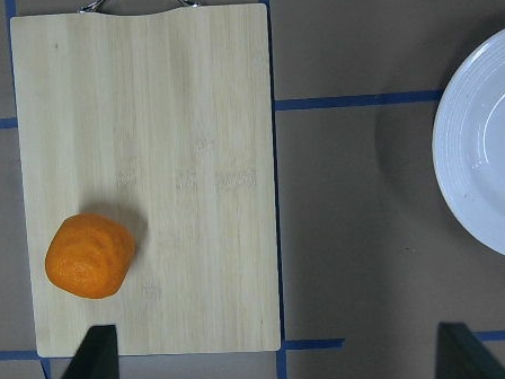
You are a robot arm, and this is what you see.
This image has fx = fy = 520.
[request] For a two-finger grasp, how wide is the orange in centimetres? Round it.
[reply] about 7 centimetres
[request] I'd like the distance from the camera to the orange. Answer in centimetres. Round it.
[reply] about 44 centimetres
